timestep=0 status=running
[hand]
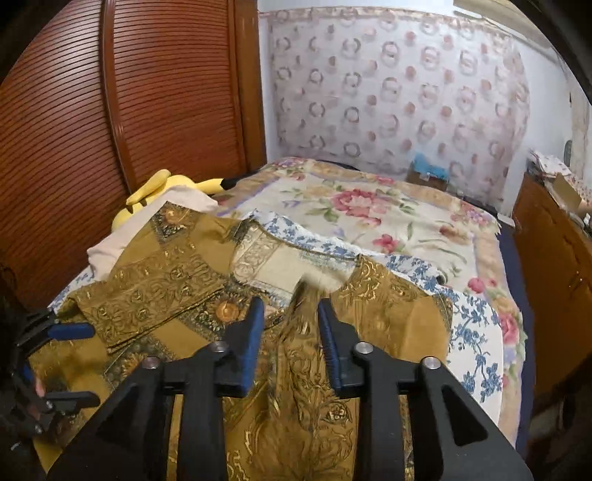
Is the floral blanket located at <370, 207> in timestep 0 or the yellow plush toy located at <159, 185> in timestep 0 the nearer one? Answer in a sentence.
Between the yellow plush toy located at <159, 185> in timestep 0 and the floral blanket located at <370, 207> in timestep 0, the nearer to the camera turns out to be the yellow plush toy.

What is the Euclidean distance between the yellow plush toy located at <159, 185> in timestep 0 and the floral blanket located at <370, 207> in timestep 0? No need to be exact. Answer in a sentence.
As the crow flies, the yellow plush toy located at <159, 185> in timestep 0 to the floral blanket located at <370, 207> in timestep 0 is 87 cm.

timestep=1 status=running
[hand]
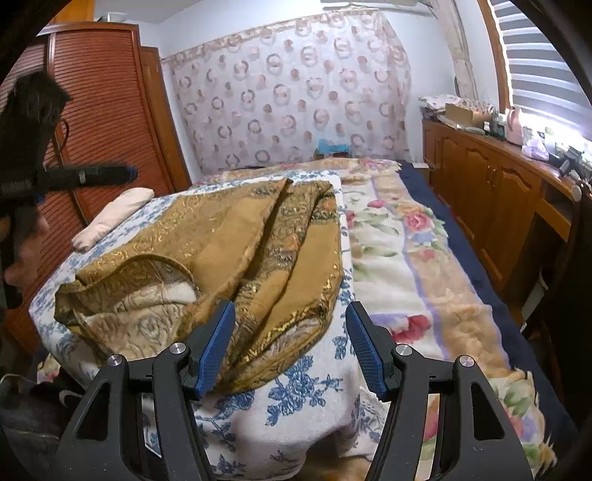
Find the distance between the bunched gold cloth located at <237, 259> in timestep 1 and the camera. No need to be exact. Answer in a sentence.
From the look of it, the bunched gold cloth located at <237, 259> in timestep 1 is 19 cm from the camera.

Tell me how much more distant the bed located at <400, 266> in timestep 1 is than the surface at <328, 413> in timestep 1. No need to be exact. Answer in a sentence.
The distance from the camera to the bed located at <400, 266> in timestep 1 exceeds that to the surface at <328, 413> in timestep 1 by 45 cm.

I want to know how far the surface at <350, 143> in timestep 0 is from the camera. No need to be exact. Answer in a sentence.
Seen from the camera, the surface at <350, 143> in timestep 0 lies at a depth of 179 cm.

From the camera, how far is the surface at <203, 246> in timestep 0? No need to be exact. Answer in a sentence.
The surface at <203, 246> in timestep 0 is at a depth of 34 cm.

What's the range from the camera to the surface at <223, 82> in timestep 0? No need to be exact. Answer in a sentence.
The range from the camera to the surface at <223, 82> in timestep 0 is 93 cm.

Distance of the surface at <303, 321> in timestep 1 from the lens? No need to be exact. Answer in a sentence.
Measured from the camera, the surface at <303, 321> in timestep 1 is 16 cm away.

